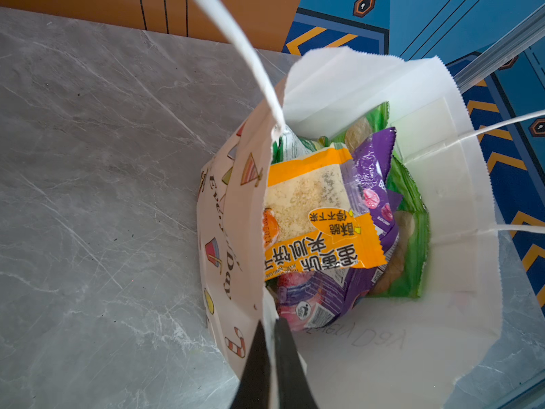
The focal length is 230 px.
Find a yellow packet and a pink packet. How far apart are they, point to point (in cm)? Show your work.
Yellow packet: pixel (315, 212), depth ≈ 15.1 cm
Pink packet: pixel (308, 301), depth ≈ 15.8 cm
Difference across the image ≈ 5.7 cm
Depth difference = 15.8 - 15.1 = 0.7 cm
Total distance = √(difference across the image² + depth difference²) = √(5.7² + 0.7²) = 5.7 cm
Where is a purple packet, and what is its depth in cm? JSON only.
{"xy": [375, 166], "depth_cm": 16.0}
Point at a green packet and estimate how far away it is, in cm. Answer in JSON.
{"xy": [411, 212], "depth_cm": 21.2}
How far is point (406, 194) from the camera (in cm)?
21.5
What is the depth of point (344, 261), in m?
0.145
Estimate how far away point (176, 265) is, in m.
0.319
